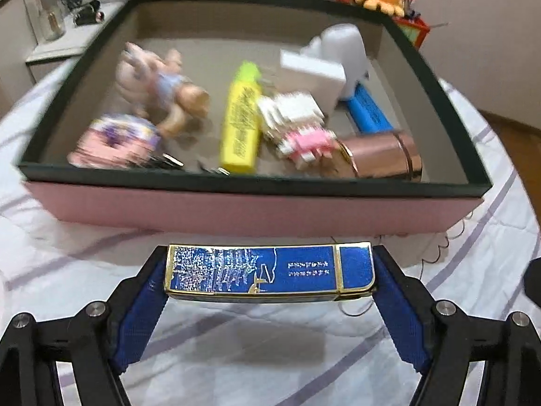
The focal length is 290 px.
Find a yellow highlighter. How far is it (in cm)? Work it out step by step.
Pixel: (241, 119)
Edge pixels: (224, 115), (262, 120)
Size in the image = √((262 − 224)² + (120 − 115)²) = 38 px
Actual size ≈ 2.7 cm
Depth = focal length × actual size ÷ size in the image = 290 × 2.7 ÷ 38 = 20.6 cm
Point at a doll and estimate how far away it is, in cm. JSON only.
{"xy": [163, 84], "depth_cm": 18.0}
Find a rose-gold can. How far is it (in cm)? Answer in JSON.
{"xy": [382, 155], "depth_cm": 15.6}
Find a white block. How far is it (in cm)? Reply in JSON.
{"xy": [312, 75], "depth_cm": 20.1}
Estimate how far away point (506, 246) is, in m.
0.179
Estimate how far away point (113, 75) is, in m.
0.224
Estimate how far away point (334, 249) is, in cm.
10.3
